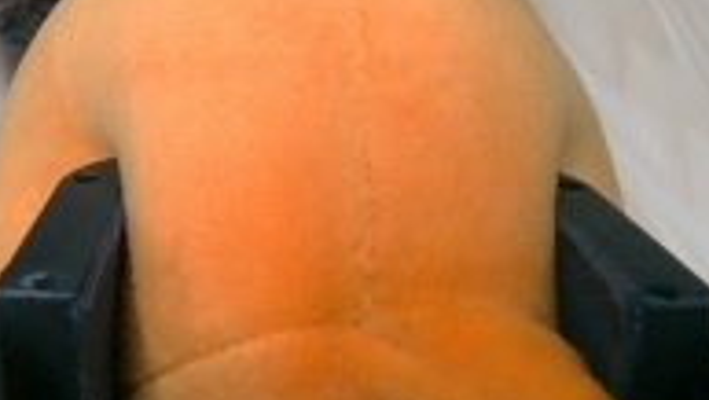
Based on this photo, what's the distance between the orange plush at (x=343, y=141) and the point at (x=457, y=49)? Report lengths in inches.
Answer:
approx. 0.7 inches
Estimate, in the real 3D scene, the distance from the point at (x=490, y=159) to the point at (x=383, y=20). Report lengths in inches.
Answer:
approx. 0.7 inches
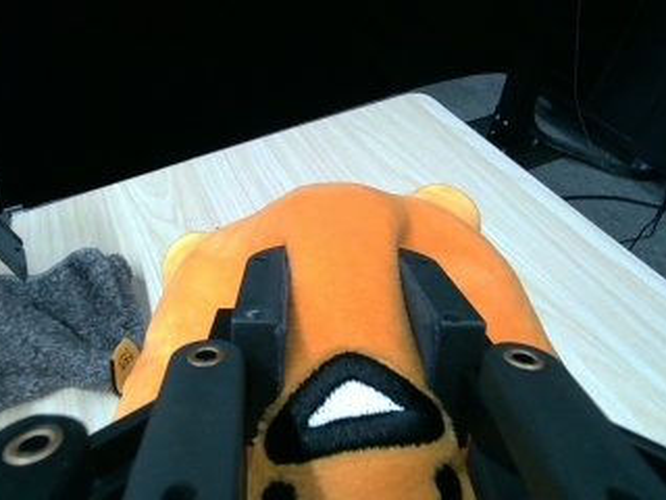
Based on this photo, what's the distance between the point at (x=554, y=309) and the point at (x=177, y=384)? Report lengths in inches.
Answer:
approx. 14.7 inches
Estimate, in the real 3D scene, the distance from the point at (x=202, y=401) to the point at (x=86, y=219). Report lengths in inches.
Answer:
approx. 17.5 inches
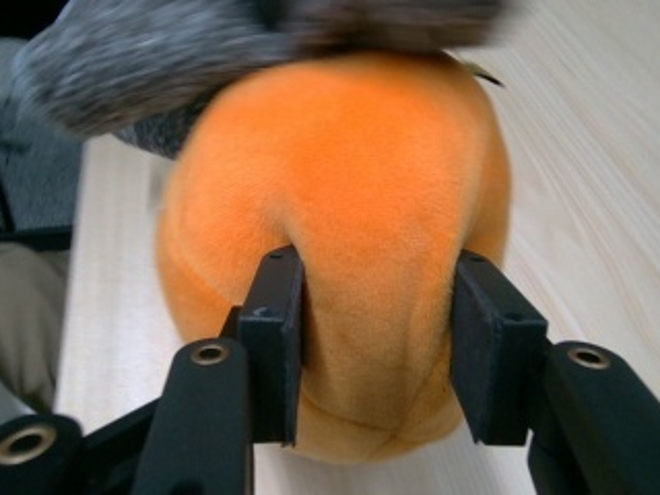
Based on this photo, what's the distance between the point at (x=91, y=275) and the point at (x=520, y=361)? Report lengths in inches.
Answer:
approx. 7.8 inches
Estimate, in the real 3D scene, the distance from the point at (x=219, y=376) to the point at (x=205, y=137). Report lengths in inches.
Answer:
approx. 3.2 inches
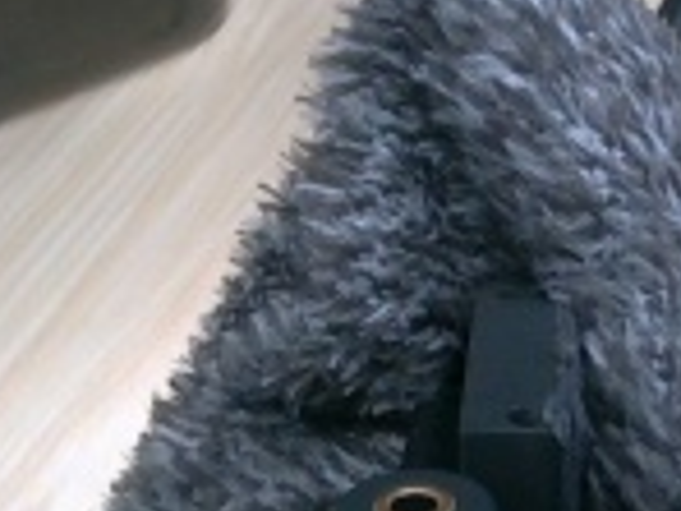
Based on this photo, what's the distance between the point at (x=655, y=140) and the grey fuzzy cover at (x=536, y=163)? Report lengths in inches.
Answer:
approx. 0.5 inches
Estimate, in the real 3D scene, the distance from the point at (x=94, y=439) to the point at (x=200, y=306). Report lengths in inches.
Answer:
approx. 1.8 inches
